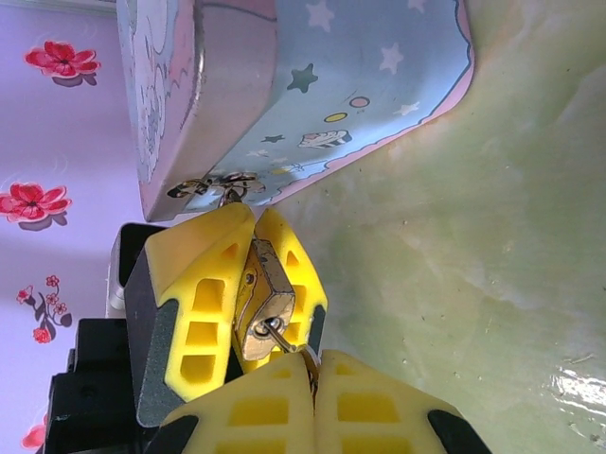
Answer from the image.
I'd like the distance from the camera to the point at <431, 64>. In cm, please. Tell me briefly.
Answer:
Looks like 9.3 cm.
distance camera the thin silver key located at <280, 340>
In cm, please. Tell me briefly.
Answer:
It's about 11.4 cm away.
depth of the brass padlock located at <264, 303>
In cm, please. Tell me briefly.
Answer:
Close to 10.5 cm.
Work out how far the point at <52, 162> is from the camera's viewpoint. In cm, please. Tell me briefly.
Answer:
Its depth is about 66.7 cm.
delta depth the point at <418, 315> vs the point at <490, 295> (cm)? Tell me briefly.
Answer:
My estimate is 2.7 cm.
